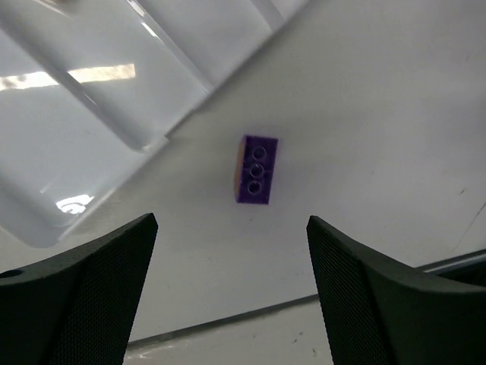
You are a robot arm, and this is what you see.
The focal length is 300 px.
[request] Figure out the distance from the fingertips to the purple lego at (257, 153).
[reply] About 5.3 inches
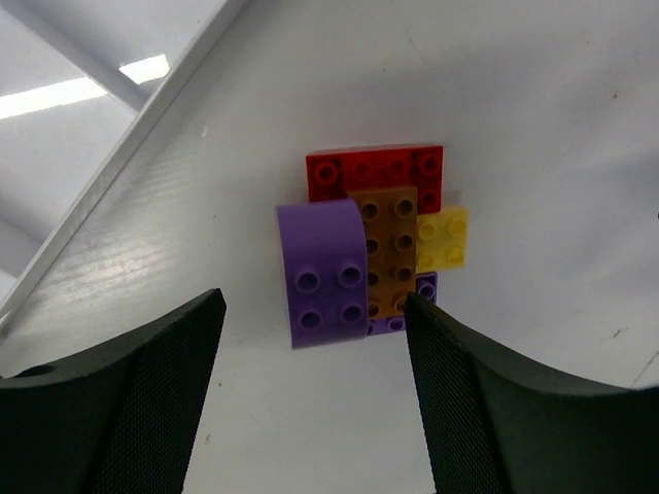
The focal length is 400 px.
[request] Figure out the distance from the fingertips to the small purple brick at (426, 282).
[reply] About 3.1 inches
